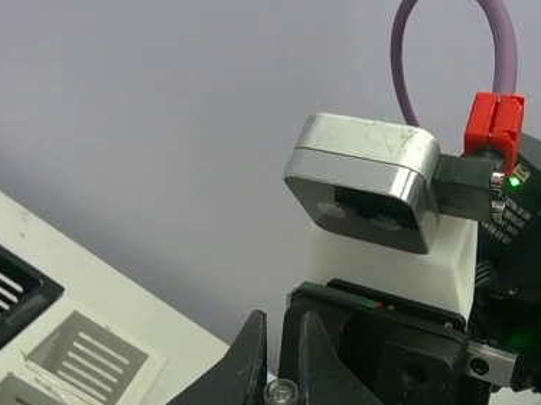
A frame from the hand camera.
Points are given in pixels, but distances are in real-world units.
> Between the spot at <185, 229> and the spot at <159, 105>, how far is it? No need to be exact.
7 inches.
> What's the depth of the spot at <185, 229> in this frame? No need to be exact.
31 inches.
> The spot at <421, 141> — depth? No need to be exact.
6 inches.
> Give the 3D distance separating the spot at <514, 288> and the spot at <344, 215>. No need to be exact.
4 inches.
